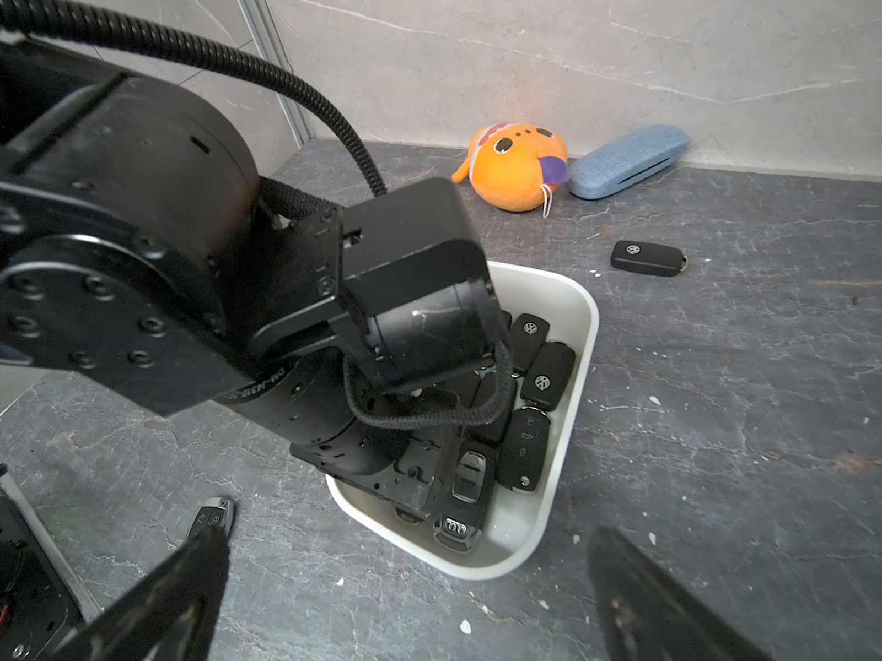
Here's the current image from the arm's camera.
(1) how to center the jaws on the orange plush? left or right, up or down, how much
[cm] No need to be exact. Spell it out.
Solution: Twelve centimetres right / five centimetres up.
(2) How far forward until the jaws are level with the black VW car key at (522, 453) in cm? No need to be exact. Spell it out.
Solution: Sixteen centimetres.
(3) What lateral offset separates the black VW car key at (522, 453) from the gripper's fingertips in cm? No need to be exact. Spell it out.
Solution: Nine centimetres right.
